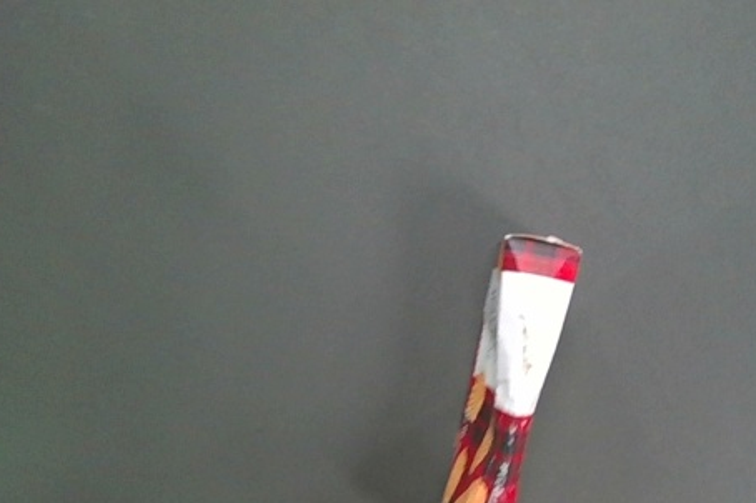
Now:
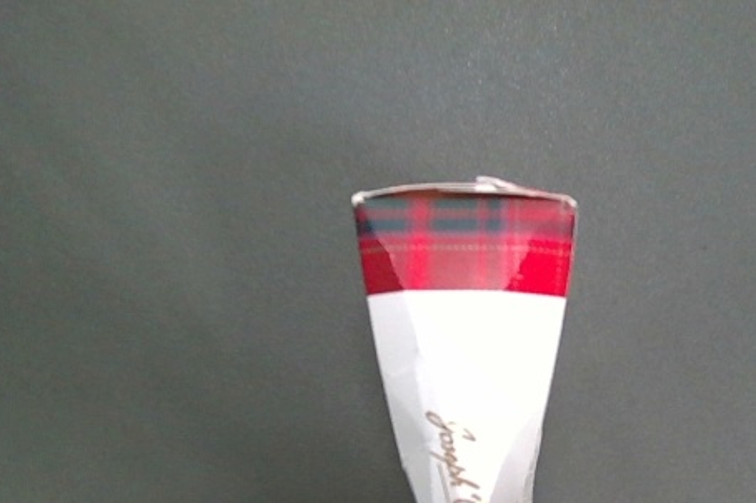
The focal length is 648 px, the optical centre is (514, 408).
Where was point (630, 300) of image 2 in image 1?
[601, 278]
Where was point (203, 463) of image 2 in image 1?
[381, 349]
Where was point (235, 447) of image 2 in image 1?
[397, 341]
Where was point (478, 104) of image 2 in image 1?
[530, 174]
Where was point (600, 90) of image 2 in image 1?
[592, 170]
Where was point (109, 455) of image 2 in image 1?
[334, 342]
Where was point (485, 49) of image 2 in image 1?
[535, 147]
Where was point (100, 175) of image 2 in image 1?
[342, 202]
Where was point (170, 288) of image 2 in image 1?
[371, 260]
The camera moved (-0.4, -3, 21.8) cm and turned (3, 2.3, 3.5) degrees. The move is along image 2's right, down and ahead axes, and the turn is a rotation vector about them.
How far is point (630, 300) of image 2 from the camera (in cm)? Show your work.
Match in image 1: (601, 278)
Lens distortion: small
With the camera's turn undone = (601, 278) rotated by (-3, -2.3, -3.5) degrees = (567, 309)
Parallax in x = 567 - 630 = -63 px
Pixels from centre = 567 - 514 = 53 px
Depth = (focal length * move right - pixels from centre * move ahead) / parallax = (648 * (-0.4) - 53 * 21.8) / (-63) = (-259.2 - 1155.4) / (-63) = -1414.6 / (-63) = 22.5 cm
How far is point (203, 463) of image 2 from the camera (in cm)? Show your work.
Match in image 1: (381, 349)
Lens distortion: small
With the camera's turn undone = (381, 349) rotated by (-3, -2.3, -3.5) degrees = (352, 392)
Parallax in x = 352 - 203 = 149 px
Pixels from centre = 352 - 514 = -162 px
Depth = (focal length * move right - pixels from centre * move ahead) / parallax = (648 * (-0.4) - (-162) * 21.8) / 149 = (-259.2 - (-3531.6)) / 149 = 3272.4 / 149 = 22.0 cm
